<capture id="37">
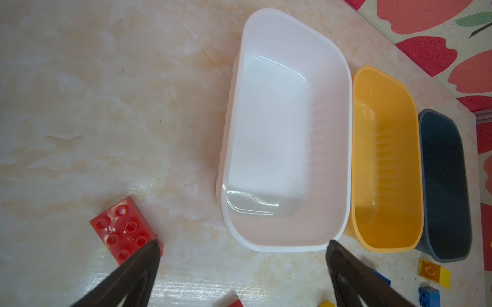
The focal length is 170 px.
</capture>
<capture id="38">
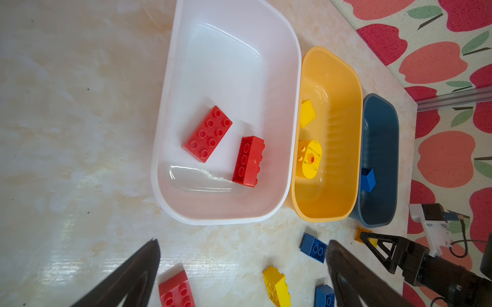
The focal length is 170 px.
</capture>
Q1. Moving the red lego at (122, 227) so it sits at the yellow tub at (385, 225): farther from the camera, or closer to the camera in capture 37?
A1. farther

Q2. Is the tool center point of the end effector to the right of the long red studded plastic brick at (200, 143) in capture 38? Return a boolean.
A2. true

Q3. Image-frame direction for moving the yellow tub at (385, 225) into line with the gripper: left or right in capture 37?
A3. left

